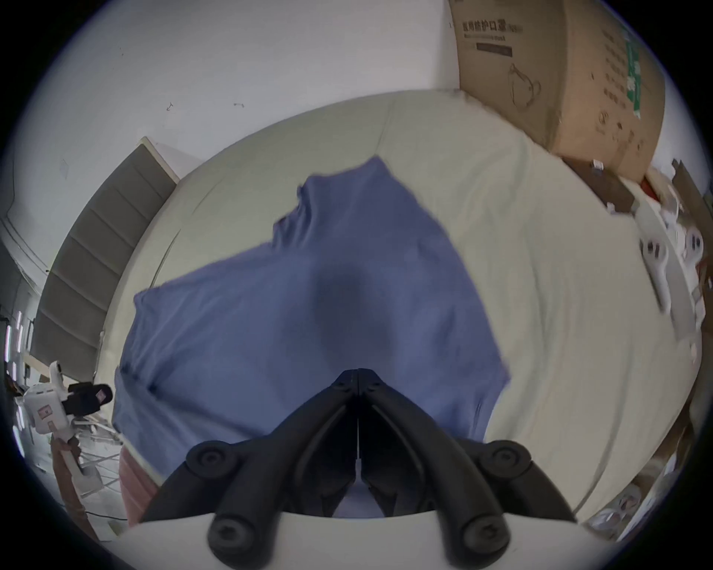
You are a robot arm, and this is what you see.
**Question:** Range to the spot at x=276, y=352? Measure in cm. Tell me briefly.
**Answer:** Roughly 20.1 cm.

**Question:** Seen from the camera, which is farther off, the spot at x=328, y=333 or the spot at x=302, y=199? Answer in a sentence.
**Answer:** The spot at x=302, y=199 is farther.

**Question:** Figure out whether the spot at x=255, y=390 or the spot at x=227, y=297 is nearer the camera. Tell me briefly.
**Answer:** The spot at x=255, y=390, by the look of it.

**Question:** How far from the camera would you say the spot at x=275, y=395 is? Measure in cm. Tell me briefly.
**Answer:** 18.0 cm or so.

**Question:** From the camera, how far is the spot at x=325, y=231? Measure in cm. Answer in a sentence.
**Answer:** Its depth is about 26.2 cm.

